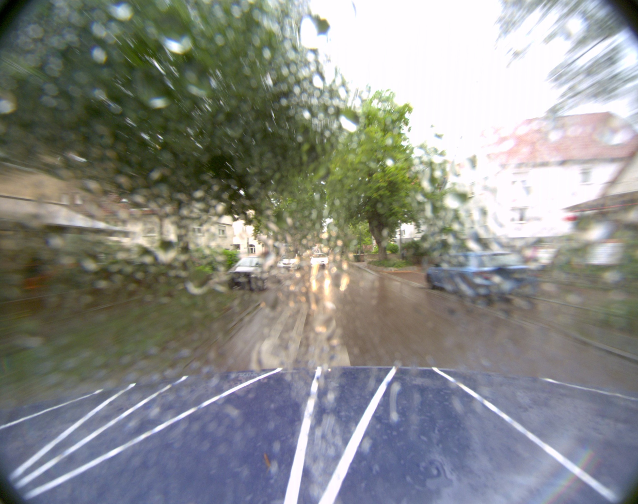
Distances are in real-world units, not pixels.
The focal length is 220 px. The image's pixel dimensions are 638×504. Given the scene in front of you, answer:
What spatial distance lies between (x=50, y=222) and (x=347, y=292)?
10125mm

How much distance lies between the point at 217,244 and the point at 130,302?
1981cm

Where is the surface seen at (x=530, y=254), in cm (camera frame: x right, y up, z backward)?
(900, 1, -959)

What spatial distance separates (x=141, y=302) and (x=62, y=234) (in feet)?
11.4

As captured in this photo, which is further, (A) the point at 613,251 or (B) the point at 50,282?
(A) the point at 613,251

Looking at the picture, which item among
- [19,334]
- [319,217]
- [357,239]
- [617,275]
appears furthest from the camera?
[357,239]

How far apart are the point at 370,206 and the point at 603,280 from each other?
1007 cm

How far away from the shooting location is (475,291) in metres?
6.15

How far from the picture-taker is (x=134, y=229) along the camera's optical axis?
1893 cm

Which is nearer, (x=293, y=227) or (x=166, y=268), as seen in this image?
(x=166, y=268)

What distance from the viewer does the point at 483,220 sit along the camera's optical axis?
17.9 metres

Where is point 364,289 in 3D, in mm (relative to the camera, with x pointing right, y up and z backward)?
(1884, -1497, -9562)

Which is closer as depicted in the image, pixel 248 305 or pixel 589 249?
pixel 248 305

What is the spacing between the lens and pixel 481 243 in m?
18.0

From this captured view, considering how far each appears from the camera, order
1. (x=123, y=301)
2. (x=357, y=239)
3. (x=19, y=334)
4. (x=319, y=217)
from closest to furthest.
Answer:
(x=19, y=334)
(x=123, y=301)
(x=319, y=217)
(x=357, y=239)

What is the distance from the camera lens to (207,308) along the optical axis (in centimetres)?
568

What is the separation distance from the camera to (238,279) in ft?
28.3

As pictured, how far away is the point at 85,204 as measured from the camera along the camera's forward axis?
19362 mm

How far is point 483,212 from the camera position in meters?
17.8

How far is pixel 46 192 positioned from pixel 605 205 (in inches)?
839

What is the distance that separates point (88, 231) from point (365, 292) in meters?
9.58

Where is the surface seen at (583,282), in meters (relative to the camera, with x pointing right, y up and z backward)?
(8.65, -0.92, -7.37)

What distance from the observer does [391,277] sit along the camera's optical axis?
13876mm
